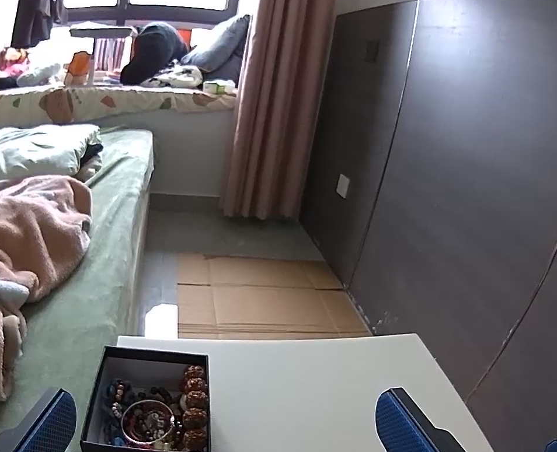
[INFO] direct distance the bed at (81, 347)–the dark wardrobe wall at (513, 172): 92 centimeters
[INFO] depth reading for the point at (40, 11): 148 centimeters
[INFO] depth at the point at (358, 287): 138 centimeters
[INFO] the bed at (81, 347) distance from lens: 36 centimeters
